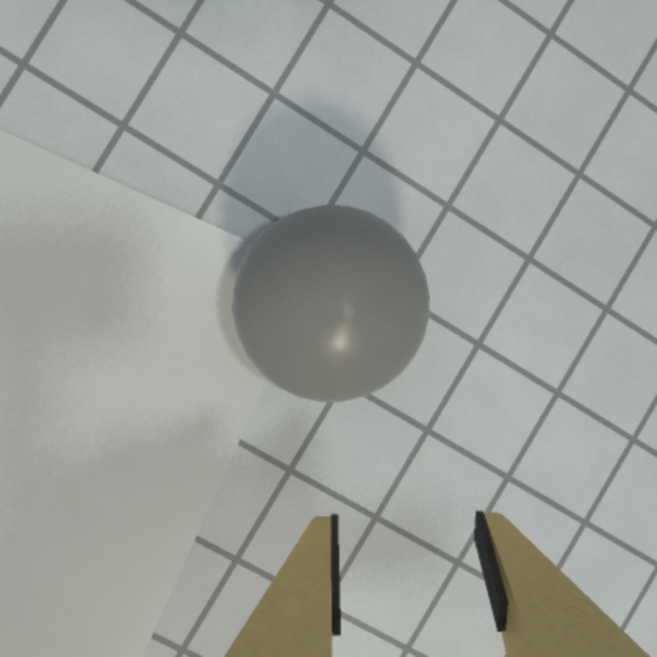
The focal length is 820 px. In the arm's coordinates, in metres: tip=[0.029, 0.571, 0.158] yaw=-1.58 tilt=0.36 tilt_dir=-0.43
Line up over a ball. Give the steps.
Ball: at (330, 304)
Spot straight below the gripper: (320, 401)
Offset right in the image ≈ 0.000 m
Offset up in the image ≈ 0.024 m
Image right, in the arm's axes = (cos(yaw), sin(yaw)) = (cos(-1.58), sin(-1.58)) = (-0.009, -1.000)
Image up, in the arm's axes = (-sin(yaw), cos(yaw)) = (1.000, -0.009)
Move = offset right × image right + offset up × image up = 0.000 × (-0.009, -1.000) + 0.024 × (1.000, -0.009) = (0.024, 0.000) m
Target = tip + move = (0.029, 0.571) + (0.024, 0.000) = (0.053, 0.571) m
Length of the move = √(0.024² + 0.000²) = 0.024 m
Lined up already (within 0.02 m)? 0.024 ≥ 0.02, so no
